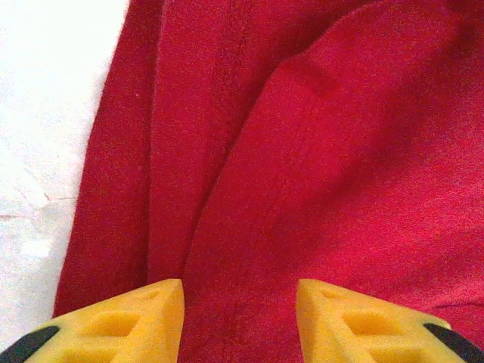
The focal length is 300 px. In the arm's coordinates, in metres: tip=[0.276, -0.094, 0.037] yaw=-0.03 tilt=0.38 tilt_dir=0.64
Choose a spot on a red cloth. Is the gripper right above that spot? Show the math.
Red cloth: pixel (281, 141)
Going straight down, the gripper lands at: (227, 271)
Offset right in the picture ~ 0.020 m
Offset up in the picture ~ 0.046 m
Picture right, in the arm's axes = (cos(yaw), sin(yaw)) = (cos(-0.03), sin(-0.03)) = (1.000, -0.030)
Picture up, in the arm's axes = (-sin(yaw), cos(yaw)) = (0.030, 1.000)
Move = offset right * picture right + offset up * picture up = 0.020 * (1.000, -0.030) + 0.046 * (0.030, 1.000) = (0.021, 0.045) m
Goal = tip + move = (0.276, -0.094) + (0.021, 0.045) = (0.297, -0.049) m
Length of the move = sqrt(0.021**2 + 0.045**2) = 0.050 m
Lined up (within 0.02 m)? 0.050 >= 0.02, so no
